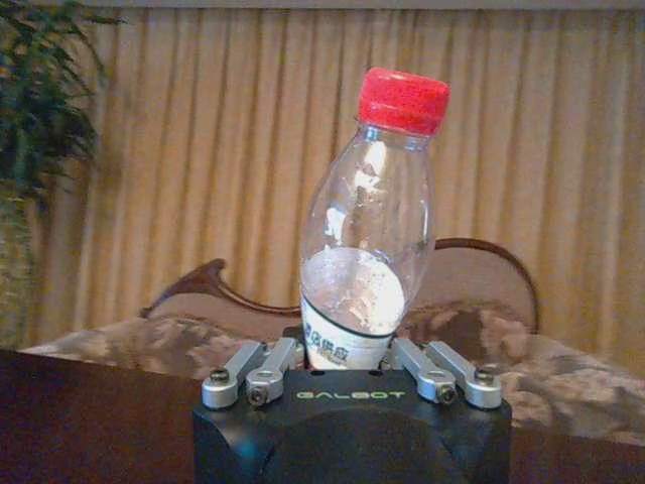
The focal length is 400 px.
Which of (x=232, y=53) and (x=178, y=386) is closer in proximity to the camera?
(x=178, y=386)

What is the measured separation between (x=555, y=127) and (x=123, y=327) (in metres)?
2.33

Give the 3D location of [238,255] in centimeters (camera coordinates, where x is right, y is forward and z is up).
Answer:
(-46.6, 229.8, -6.6)

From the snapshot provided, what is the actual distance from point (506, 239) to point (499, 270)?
0.62 meters

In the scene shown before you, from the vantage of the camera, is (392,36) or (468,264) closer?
(468,264)

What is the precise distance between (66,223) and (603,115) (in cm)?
315.2

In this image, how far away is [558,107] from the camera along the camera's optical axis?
2.09m

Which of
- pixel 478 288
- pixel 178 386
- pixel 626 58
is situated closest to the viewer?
pixel 178 386

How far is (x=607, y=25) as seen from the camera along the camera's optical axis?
81.60 inches

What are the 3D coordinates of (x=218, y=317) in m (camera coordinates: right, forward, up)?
(-0.422, 1.656, -0.307)

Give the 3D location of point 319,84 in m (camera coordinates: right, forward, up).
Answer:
(0.009, 2.247, 0.915)

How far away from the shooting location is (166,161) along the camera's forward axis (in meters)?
2.38

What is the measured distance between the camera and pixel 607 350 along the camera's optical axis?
6.484ft

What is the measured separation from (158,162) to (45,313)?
1194 mm

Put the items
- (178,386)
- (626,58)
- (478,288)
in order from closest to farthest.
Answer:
(178,386), (478,288), (626,58)

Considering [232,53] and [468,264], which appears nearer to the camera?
[468,264]

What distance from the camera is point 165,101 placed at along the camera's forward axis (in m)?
2.38

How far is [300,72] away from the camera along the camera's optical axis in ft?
7.43

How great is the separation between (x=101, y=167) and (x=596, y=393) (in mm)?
2642

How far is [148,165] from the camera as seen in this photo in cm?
239.2

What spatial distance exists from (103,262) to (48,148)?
0.79m

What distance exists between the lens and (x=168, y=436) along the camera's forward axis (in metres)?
0.39

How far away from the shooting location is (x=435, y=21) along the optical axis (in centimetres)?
219.1
